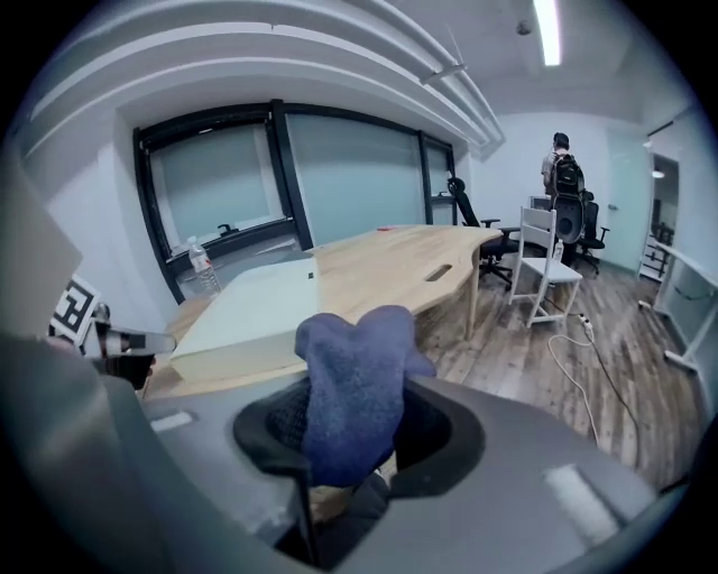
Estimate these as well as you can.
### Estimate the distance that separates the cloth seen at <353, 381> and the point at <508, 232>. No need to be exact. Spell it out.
one hundred ninety-four centimetres

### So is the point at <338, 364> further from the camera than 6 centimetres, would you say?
yes

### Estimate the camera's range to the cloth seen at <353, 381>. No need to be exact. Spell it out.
eight centimetres

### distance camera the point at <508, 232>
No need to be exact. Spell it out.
one hundred twenty-six centimetres

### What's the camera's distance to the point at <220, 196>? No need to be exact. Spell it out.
eighty-one centimetres

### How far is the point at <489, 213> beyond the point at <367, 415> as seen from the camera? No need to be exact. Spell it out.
two hundred fifty-five centimetres

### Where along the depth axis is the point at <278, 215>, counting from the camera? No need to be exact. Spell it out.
one hundred eight centimetres

